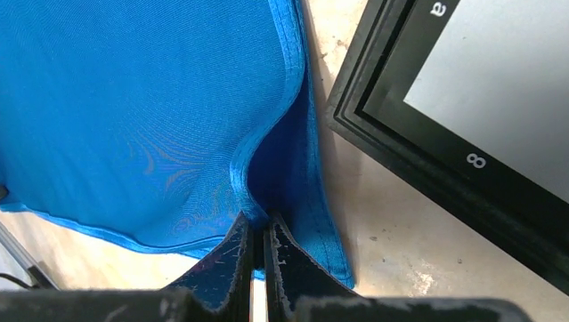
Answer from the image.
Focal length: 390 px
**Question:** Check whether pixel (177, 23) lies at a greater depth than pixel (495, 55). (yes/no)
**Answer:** yes

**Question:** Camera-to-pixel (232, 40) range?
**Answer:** ~13.0cm

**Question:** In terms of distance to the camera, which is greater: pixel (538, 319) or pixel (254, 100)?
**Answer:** pixel (254, 100)

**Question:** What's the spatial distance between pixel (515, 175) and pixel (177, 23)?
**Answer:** ~12.2cm

